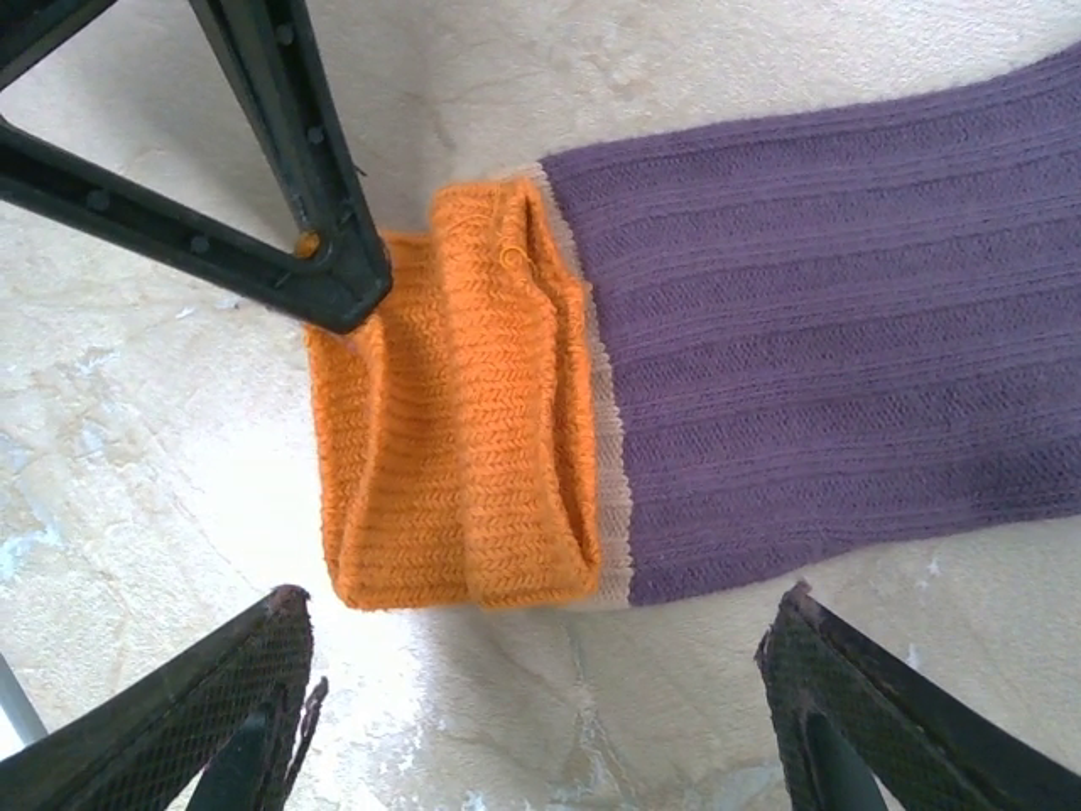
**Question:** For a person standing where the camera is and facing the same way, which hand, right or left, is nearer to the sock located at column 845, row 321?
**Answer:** right

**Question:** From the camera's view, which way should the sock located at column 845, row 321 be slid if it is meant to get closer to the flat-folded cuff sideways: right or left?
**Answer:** left

